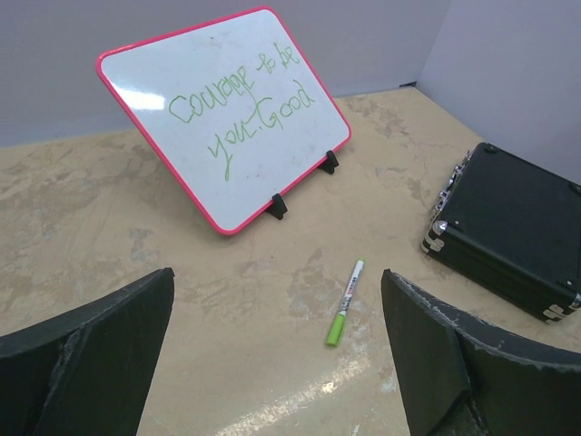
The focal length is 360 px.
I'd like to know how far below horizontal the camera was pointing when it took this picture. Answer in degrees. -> 47
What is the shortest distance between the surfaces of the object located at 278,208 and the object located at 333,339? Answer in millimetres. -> 126
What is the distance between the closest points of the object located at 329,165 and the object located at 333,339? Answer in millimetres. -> 187
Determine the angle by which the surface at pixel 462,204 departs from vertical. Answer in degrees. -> 89
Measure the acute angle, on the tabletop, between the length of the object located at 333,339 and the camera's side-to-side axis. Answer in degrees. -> 67
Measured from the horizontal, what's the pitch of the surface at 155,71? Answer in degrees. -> 36
